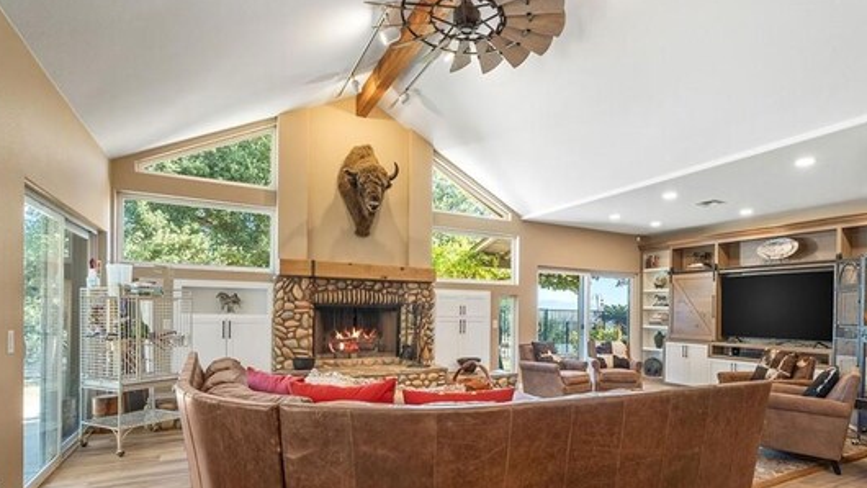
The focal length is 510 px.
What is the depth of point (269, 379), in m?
2.830
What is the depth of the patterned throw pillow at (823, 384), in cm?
424.8
